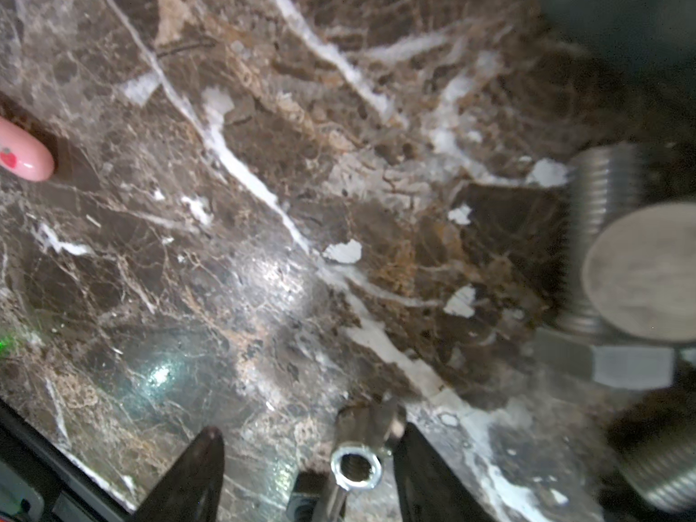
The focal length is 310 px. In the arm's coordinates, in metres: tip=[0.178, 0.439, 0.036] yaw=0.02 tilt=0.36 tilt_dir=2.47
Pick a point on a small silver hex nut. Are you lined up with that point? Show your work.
Small silver hex nut: at (356, 469)
Where the gripper would land: (322, 396)
Gap right in the image ≈ 0.015 m
Gap up in the image ≈ -0.013 m
Image right, in the arm's axes = (cos(yaw), sin(yaw)) = (cos(0.02), sin(0.02)) = (1.000, 0.020)
Image up, in the arm's axes = (-sin(yaw), cos(yaw)) = (-0.020, 1.000)
Move = gap right · image right + gap up · image up = 0.015 · (1.000, 0.020) + (-0.013) · (-0.020, 1.000) = (0.015, -0.013) m
Target = tip + move = (0.178, 0.439) + (0.015, -0.013) = (0.193, 0.426) m
Distance to move = √(0.015² + (-0.013)²) = 0.01985 m
Lined up (within 0.02 m)? 0.01985 < 0.02, so yes
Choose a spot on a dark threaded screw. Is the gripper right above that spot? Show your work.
Dark threaded screw: at (305, 510)
Where the gripper would land: (322, 396)
Gap right in the image ≈ -0.005 m
Gap up in the image ≈ -0.042 m
Image right, in the arm's axes = (cos(yaw), sin(yaw)) = (cos(0.02), sin(0.02)) = (1.000, 0.020)
Image up, in the arm's axes = (-sin(yaw), cos(yaw)) = (-0.020, 1.000)
Move = gap right · image right + gap up · image up = -0.005 · (1.000, 0.020) + (-0.042) · (-0.020, 1.000) = (-0.004, -0.042) m
Target = tip + move = (0.178, 0.439) + (-0.004, -0.042) = (0.174, 0.397) m
Distance to move = √((-0.004)² + (-0.042)²) = 0.042 m
Lined up (within 0.02 m)? 0.042 ≥ 0.02, so no
